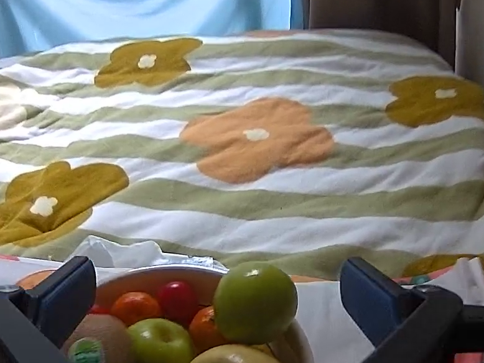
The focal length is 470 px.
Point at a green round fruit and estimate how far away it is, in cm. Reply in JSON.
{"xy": [255, 294], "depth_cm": 27.6}
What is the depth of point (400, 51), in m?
1.139
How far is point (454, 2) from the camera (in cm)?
118.4
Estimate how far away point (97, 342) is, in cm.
24.2
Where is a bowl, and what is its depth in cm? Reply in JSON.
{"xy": [304, 353], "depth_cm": 27.4}
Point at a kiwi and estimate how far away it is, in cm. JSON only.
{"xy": [100, 346], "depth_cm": 24.0}
